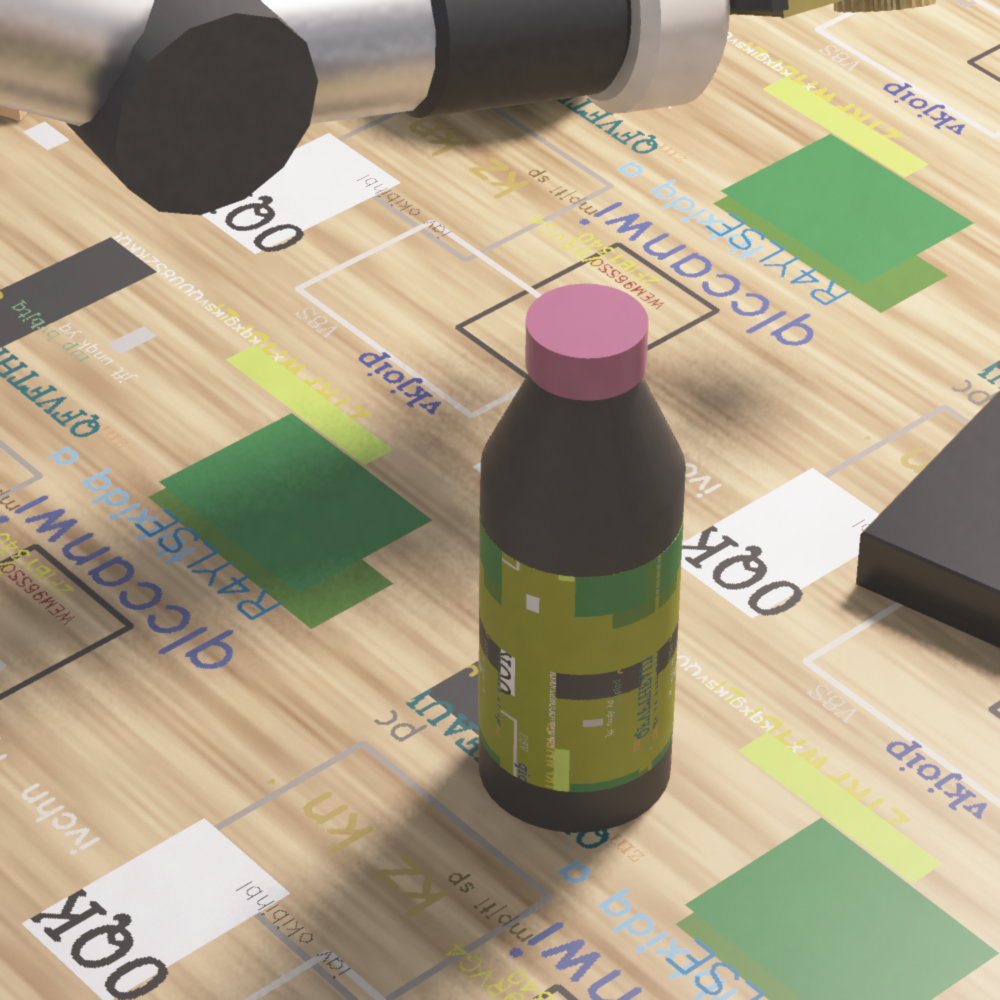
Along the camera's viewing axis, the spot at pixel (517, 45) is 107 centimeters out.
The nearer to the camera, of the spot at pixel (553, 476) and the spot at pixel (538, 112), is the spot at pixel (553, 476).
The bottle at pixel (580, 573) sits 99 centimeters from the camera.
The image puts the spot at pixel (551, 27) at a depth of 107 centimeters.
In camera coordinates, the spot at pixel (91, 60) has a depth of 100 centimeters.
The range from the camera to the spot at pixel (82, 320) is 122 centimeters.
From the lens, the spot at pixel (284, 488) is about 116 centimeters away.
The direct distance between the spot at pixel (551, 27) and the bottle at pixel (580, 573) works out to 17 centimeters.
